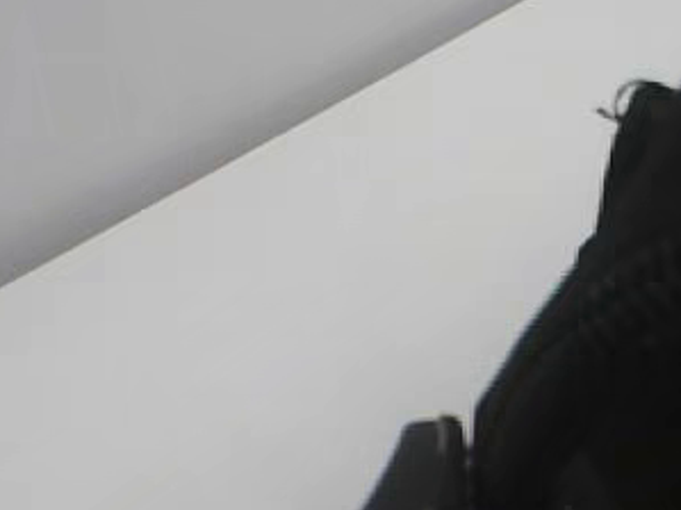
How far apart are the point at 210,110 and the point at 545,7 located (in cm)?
18.0

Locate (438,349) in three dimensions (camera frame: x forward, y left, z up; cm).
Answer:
(37.9, -3.3, -3.2)

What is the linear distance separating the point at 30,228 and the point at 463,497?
375 millimetres

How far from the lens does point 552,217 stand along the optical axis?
1.386 feet

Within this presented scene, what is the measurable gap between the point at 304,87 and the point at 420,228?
0.361 feet

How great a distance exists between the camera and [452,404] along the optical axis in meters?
0.359

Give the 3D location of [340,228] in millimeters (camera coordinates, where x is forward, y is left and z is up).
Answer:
(438, 0, 10)

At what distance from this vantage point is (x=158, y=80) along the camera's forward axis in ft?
1.506

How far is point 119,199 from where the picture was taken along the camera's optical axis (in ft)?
1.551

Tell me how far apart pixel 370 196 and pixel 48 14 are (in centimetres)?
13.6

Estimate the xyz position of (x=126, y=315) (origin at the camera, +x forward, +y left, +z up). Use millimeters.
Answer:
(418, 76, -22)

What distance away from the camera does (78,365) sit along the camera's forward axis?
400mm

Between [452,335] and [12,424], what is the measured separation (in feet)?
0.478

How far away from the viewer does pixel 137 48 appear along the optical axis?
17.66 inches

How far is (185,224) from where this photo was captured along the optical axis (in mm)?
456

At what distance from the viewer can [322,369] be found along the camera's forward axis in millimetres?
380

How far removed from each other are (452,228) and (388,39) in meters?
0.134

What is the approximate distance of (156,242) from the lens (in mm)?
450
